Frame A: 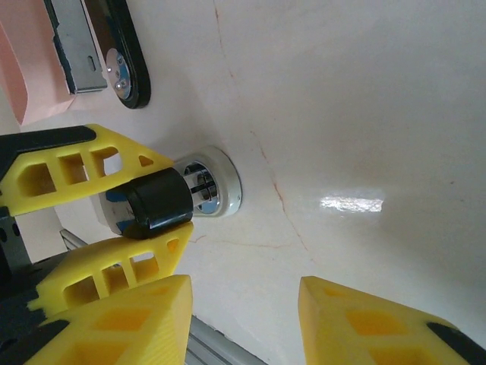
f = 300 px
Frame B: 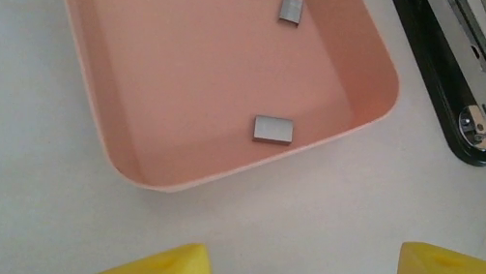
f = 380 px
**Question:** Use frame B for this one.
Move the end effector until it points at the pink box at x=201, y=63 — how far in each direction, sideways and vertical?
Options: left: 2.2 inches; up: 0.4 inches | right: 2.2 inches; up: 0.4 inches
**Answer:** left: 2.2 inches; up: 0.4 inches

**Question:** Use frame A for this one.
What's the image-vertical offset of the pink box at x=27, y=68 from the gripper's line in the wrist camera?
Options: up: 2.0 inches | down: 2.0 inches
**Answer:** up: 2.0 inches

